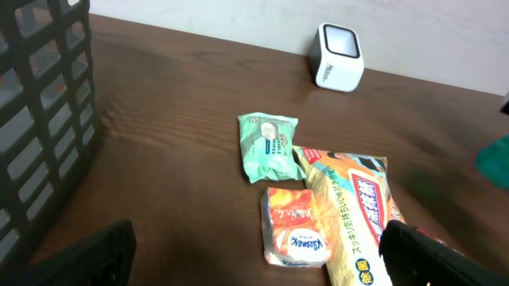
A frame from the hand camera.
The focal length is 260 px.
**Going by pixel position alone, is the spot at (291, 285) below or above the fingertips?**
Below.

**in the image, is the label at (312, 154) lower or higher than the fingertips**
Higher.

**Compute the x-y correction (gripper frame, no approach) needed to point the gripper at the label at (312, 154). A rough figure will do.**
7 cm right / 8 cm down.

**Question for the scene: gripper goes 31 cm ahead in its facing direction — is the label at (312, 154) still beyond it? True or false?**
False.

